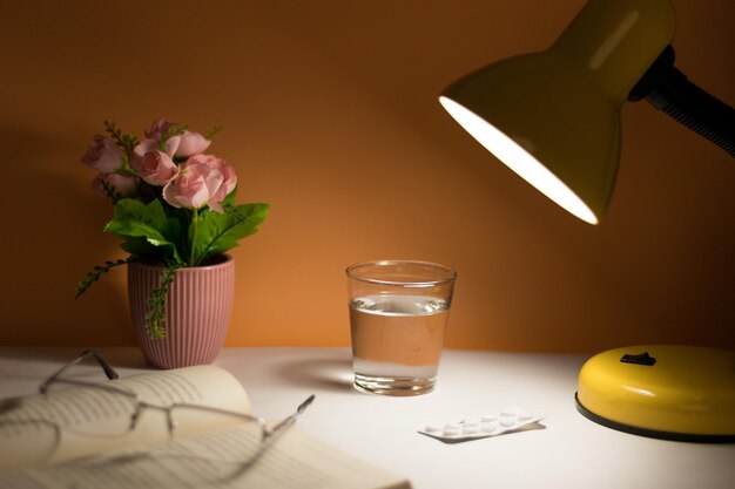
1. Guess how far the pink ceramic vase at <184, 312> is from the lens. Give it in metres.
1.151 metres
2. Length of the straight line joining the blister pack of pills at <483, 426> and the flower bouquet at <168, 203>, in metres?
0.287 metres
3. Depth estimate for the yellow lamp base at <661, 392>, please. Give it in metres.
1.059 metres
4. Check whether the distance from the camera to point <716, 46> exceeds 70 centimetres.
Yep
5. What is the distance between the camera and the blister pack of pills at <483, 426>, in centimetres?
105.6 centimetres
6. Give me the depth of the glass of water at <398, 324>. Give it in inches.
43.8 inches
